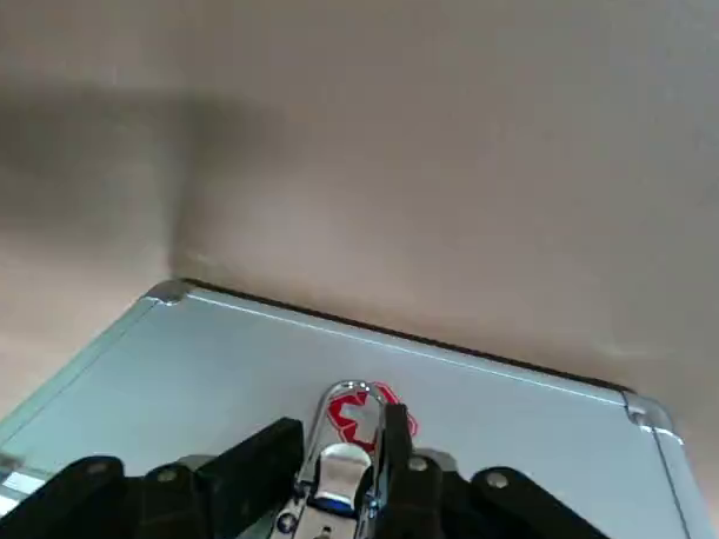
Which is closer: the point at [107, 451], the point at [510, 285]? Use a full sentence.
For the point at [107, 451] versus the point at [510, 285], closer to the camera is the point at [107, 451].
I'd like the distance from the camera to the point at [290, 412]. Use cm. Roughly is fine. Use a full sentence.
From the viewpoint of this photo, the point at [290, 412] is 17 centimeters away.
Which one is more in the foreground, the point at [539, 528] or the point at [128, 357]? Use a full sentence.
Of the point at [539, 528] and the point at [128, 357], the camera is closer to the point at [539, 528].
closest to cam between the point at [624, 40] and the point at [153, 479]? Use a full sentence.
Looking at the point at [624, 40] and the point at [153, 479], the camera sits closer to the point at [153, 479].
